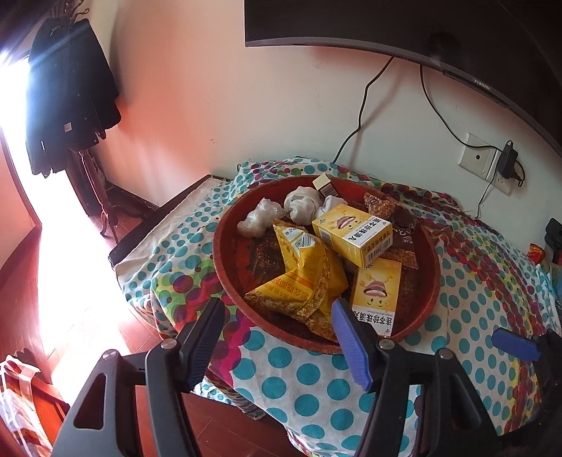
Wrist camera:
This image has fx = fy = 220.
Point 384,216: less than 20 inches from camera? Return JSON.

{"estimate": true}

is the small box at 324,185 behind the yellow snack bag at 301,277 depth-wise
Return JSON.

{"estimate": true}

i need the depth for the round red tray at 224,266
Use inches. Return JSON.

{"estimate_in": 9.7}

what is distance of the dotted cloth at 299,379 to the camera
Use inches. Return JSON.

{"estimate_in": 7.3}

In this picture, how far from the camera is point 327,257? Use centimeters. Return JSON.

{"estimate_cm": 22.7}

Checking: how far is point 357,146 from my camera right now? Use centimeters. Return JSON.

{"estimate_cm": 45.7}

